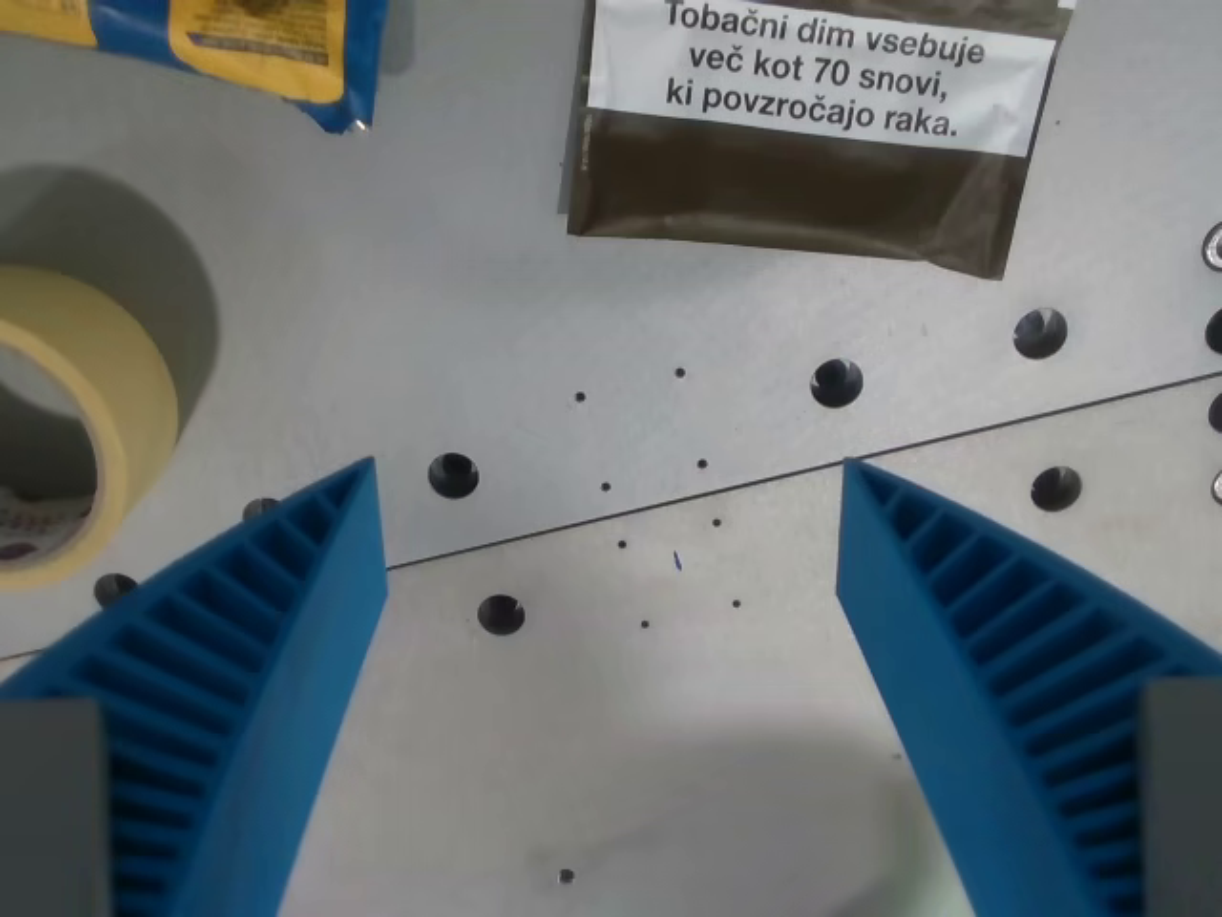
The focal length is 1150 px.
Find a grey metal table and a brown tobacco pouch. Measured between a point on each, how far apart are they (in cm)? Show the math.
Grey metal table: at (631, 765), depth ≈ 47.2 cm
Brown tobacco pouch: at (812, 134), depth ≈ 36.2 cm
Offset across the image ≈ 23.2 cm
Depth offset = 47.2 - 36.2 = 11.0 cm
Distance = √(offset across the image² + depth offset²) = √(23.2² + 11.0²) = 25.7 cm
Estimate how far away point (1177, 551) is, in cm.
43.6
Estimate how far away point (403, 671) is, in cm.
45.1
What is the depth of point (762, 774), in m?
0.47
